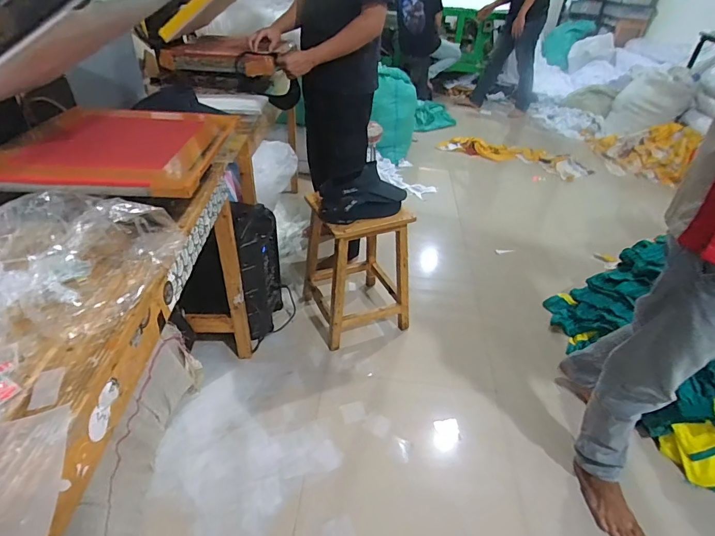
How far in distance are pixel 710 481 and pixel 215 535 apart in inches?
54.19

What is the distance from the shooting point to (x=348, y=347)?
1.509 meters

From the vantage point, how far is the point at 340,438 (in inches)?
49.65

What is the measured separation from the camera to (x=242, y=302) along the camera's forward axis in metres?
1.321

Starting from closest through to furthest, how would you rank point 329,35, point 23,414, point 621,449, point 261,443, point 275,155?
point 23,414 → point 621,449 → point 261,443 → point 329,35 → point 275,155

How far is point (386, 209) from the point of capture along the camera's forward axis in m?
1.327

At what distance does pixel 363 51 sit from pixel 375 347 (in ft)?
3.433

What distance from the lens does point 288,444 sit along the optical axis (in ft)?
4.109

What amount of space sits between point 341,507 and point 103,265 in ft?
2.867

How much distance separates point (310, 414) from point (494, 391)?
63.0cm

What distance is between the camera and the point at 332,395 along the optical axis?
4.715 feet

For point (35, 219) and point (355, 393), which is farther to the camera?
point (355, 393)

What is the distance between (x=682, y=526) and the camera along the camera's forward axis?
109.4 centimetres

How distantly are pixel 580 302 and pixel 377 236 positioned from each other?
81.6 cm

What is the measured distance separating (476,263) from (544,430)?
2.870ft

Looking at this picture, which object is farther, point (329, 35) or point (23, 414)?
point (329, 35)

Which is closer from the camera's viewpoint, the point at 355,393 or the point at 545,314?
the point at 355,393

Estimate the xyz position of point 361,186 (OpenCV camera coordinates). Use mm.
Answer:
(11, -253, 1278)

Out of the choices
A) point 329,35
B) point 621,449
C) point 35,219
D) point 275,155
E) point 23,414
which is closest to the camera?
point 23,414

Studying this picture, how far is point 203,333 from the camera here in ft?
4.462

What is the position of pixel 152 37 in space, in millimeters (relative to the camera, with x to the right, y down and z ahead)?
(-711, -802, 1431)

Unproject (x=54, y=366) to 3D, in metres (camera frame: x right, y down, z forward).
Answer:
(-0.371, 0.121, 0.504)

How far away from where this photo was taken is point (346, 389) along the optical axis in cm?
143.6
